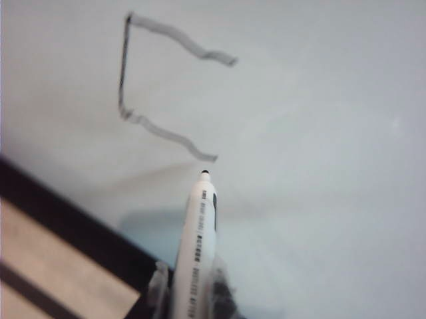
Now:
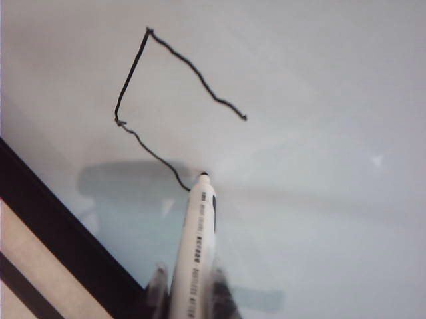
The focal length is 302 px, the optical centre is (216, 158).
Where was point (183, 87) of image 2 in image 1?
[170, 58]
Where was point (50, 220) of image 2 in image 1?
[87, 240]
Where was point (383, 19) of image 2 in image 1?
out of view
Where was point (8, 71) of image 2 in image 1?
[21, 109]
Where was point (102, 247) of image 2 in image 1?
[140, 255]
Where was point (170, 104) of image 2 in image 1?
[163, 79]
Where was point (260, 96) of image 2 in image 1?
[238, 37]
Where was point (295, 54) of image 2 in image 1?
out of view
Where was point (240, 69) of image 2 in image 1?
[214, 19]
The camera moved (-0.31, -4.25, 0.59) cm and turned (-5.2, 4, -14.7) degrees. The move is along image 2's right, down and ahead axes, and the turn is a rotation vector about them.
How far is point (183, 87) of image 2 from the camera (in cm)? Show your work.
In image 1: (170, 58)
Lens distortion: small
With the camera's turn undone = (170, 58) rotated by (5.2, -4, 14.7) degrees = (178, 14)
Shift in y = 14 - 87 = -73 px
Pixels from centre = 14 - 158 = -144 px
Depth = (focal length * move down - pixels from centre * move ahead) / shift = (302 * (-4.25) - (-144) * 0.59) / (-73) = (-1283.5 - (-84.96)) / (-73) = -1198.54 / (-73) = 16.4 cm
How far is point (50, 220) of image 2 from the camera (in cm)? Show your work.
In image 1: (87, 240)
Lens distortion: small
With the camera's turn undone = (87, 240) rotated by (5.2, -4, 14.7) degrees = (50, 175)
Shift in y = 175 - 220 = -45 px
Pixels from centre = 175 - 158 = 17 px
Depth = (focal length * move down - pixels from centre * move ahead) / shift = (302 * (-4.25) - 17 * 0.59) / (-45) = (-1283.5 - 10.03) / (-45) = -1293.53 / (-45) = 28.7 cm
